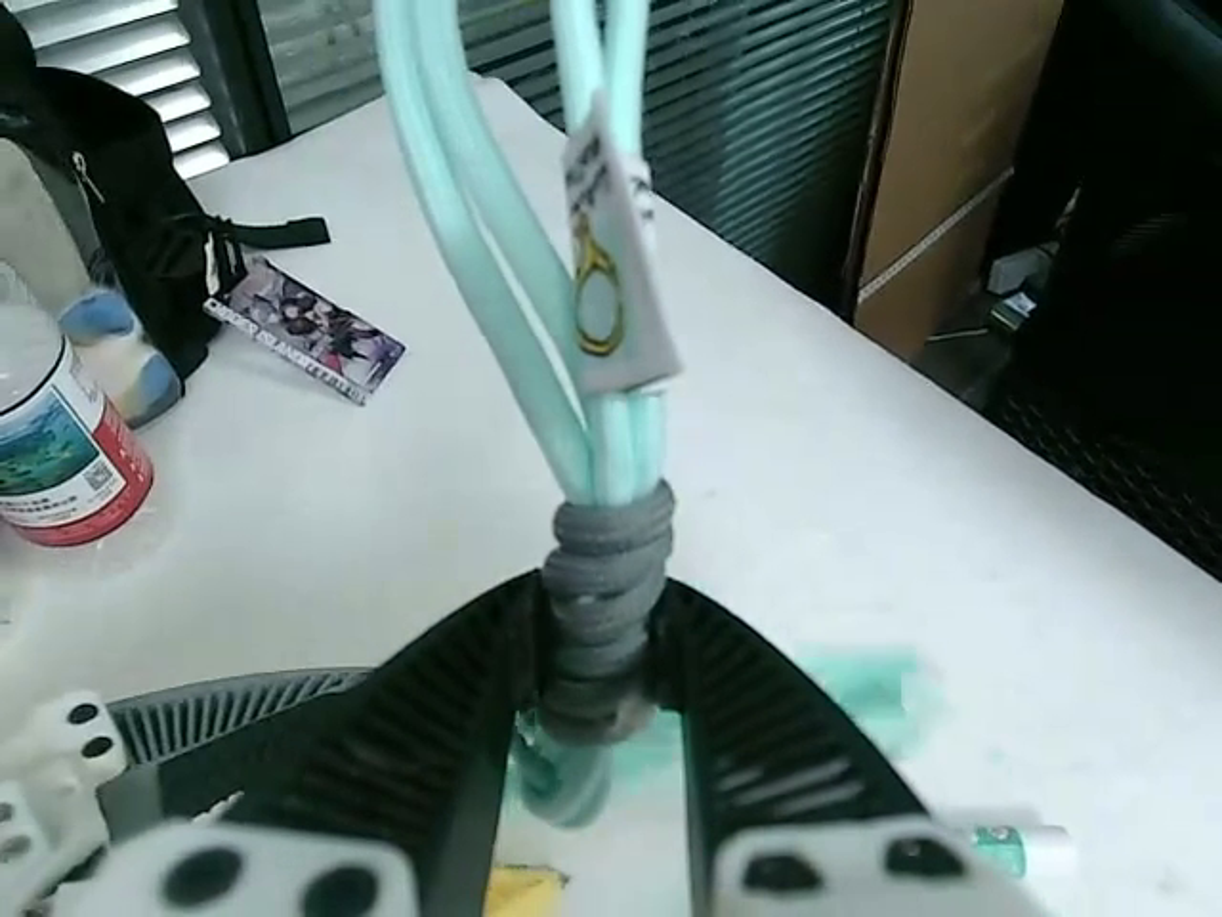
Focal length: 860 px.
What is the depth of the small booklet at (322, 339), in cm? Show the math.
Physical size: about 10.3 cm
Edge pixels: (237, 287), (384, 377)
Size in pixels = sqrt((384 - 237)^2 + (377 - 287)^2) = 172 px
Depth = focal length * physical size / size in pixels = 860 * 10.3 / 172 = 51.5 cm
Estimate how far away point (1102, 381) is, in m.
0.640
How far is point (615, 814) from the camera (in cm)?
37.7
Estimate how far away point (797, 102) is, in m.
1.055
